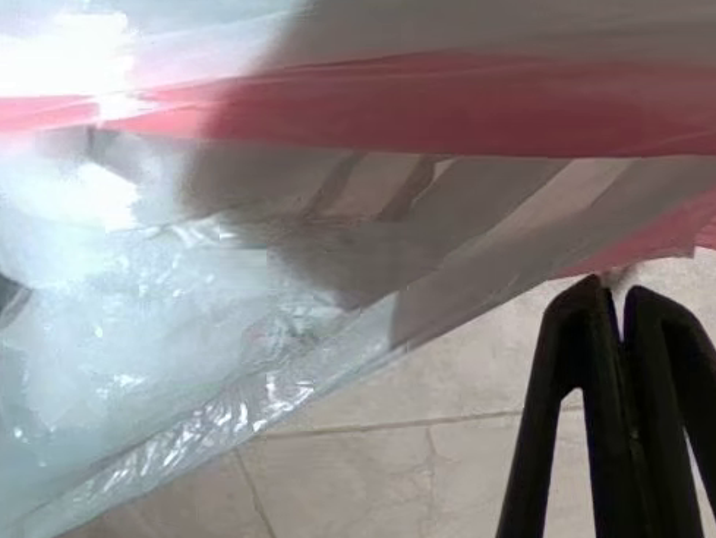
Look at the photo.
Find the distance between the spot at pixel (x=429, y=418) and the camera. Measure in centimeters. Return JSON. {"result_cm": 45.8}
Need the farther of the spot at pixel (x=429, y=374) and the spot at pixel (x=252, y=466) from the camera. Return JSON. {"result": "spot at pixel (x=252, y=466)"}
In this picture, how far from the camera is the spot at pixel (x=715, y=295)? Measure in centimeters. Return JSON. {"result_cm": 37.0}
Distance of the spot at pixel (x=258, y=496) from the lens? Measure in centimeters. Return JSON. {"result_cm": 52.7}
